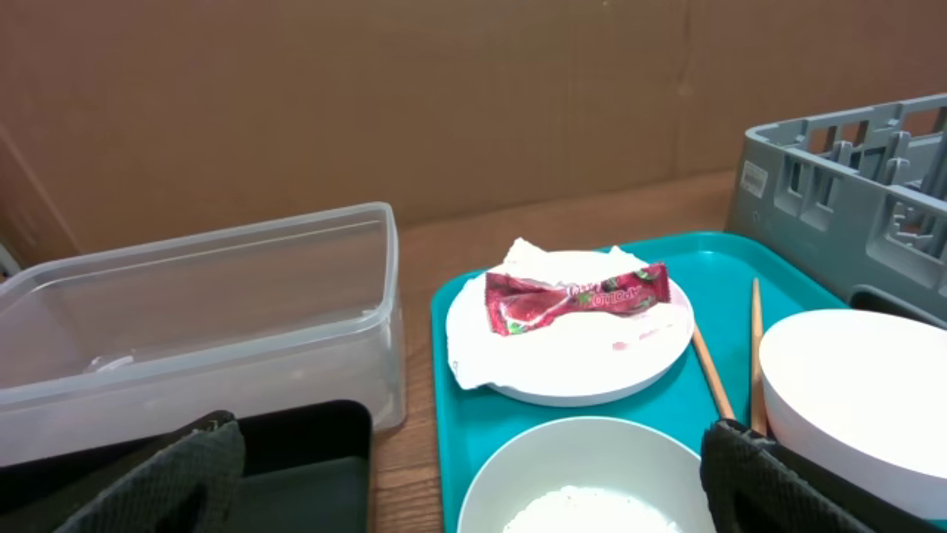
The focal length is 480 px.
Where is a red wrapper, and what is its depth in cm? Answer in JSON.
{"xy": [527, 302], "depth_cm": 36.4}
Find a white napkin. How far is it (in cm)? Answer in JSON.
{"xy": [573, 357], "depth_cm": 34.4}
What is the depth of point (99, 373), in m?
0.264
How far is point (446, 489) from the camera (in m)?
0.266
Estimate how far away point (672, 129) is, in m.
0.602
